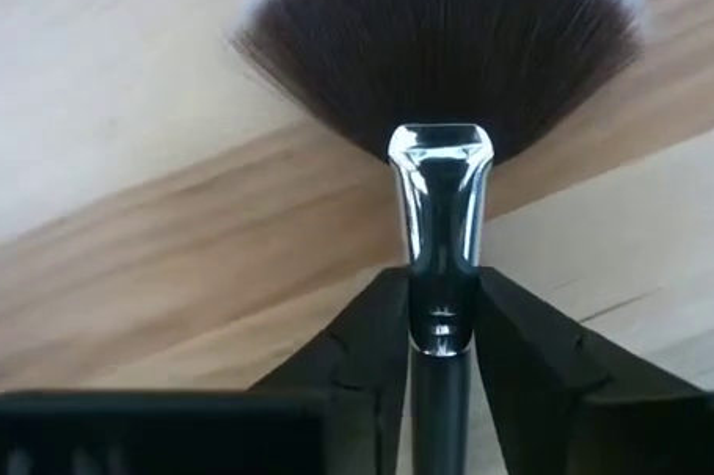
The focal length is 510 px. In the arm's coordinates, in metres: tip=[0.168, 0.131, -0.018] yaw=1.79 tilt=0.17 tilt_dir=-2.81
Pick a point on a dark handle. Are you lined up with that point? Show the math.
Dark handle: at (440, 405)
Going straight down, the gripper lands at: (444, 290)
Gap right in the picture ~ -0.001 m
Gap up in the picture ~ -0.020 m
Picture right, in the arm's axes = (cos(yaw), sin(yaw)) = (cos(1.79), sin(1.79)) = (-0.217, 0.976)
Picture up, in the arm's axes = (-sin(yaw), cos(yaw)) = (-0.976, -0.217)
Move = gap right * picture right + gap up * picture up = -0.001 * (-0.217, 0.976) + (-0.020) * (-0.976, -0.217) = (0.020, 0.003) m
New position = tip + move = (0.168, 0.131) + (0.020, 0.003) = (0.188, 0.134) m
Distance to move = sqrt(0.020**2 + 0.003**2) = 0.02022 m
Lined up (within 0.02 m)? 0.02022 >= 0.02, so no
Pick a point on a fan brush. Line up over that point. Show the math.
Fan brush: at (440, 57)
Going straight down, the gripper lands at: (444, 290)
Gap right in the picture ~ -0.002 m
Gap up in the picture ~ 0.048 m
Picture right, in the arm's axes = (cos(yaw), sin(yaw)) = (cos(1.79), sin(1.79)) = (-0.217, 0.976)
Picture up, in the arm's axes = (-sin(yaw), cos(yaw)) = (-0.976, -0.217)
Move = gap right * picture right + gap up * picture up = -0.002 * (-0.217, 0.976) + 0.048 * (-0.976, -0.217) = (-0.046, -0.012) m
New position = tip + move = (0.168, 0.131) + (-0.046, -0.012) = (0.122, 0.119) m
Distance to move = sqrt((-0.046)**2 + (-0.012)**2) = 0.048 m
Lined up before the move (within 0.02 m)? 0.048 >= 0.02, so no
